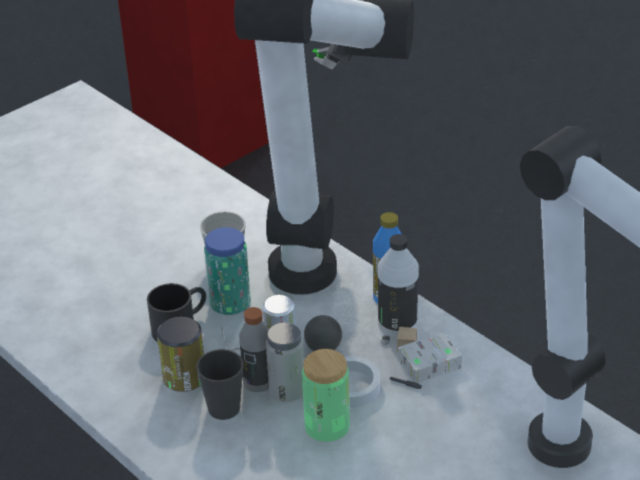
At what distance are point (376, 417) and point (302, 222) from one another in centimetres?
38.4

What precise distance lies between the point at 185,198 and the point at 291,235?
38.8 centimetres

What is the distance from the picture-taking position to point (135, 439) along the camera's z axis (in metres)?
2.21

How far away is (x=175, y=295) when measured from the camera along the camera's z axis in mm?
2411

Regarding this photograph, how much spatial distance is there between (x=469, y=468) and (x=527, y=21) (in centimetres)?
316.7

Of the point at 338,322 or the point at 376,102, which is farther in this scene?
the point at 376,102

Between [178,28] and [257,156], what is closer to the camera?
[178,28]

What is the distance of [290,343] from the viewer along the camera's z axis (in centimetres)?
218.6

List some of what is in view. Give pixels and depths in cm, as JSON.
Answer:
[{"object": "bottle", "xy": [254, 351], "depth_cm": 223.1}, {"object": "box", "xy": [429, 357], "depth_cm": 230.1}]

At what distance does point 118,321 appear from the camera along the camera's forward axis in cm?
244.0

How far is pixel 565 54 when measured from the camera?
484.2cm

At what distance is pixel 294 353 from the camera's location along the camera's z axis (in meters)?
2.20

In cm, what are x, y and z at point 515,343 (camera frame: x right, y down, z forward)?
(52.5, 27.8, 366.1)

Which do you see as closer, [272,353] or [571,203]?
[571,203]

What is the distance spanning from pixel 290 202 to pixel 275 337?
278 mm

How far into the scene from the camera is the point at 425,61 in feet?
15.85

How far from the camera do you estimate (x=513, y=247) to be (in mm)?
3986

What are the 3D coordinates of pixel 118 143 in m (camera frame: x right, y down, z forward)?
(-0.427, -0.205, 2.890)
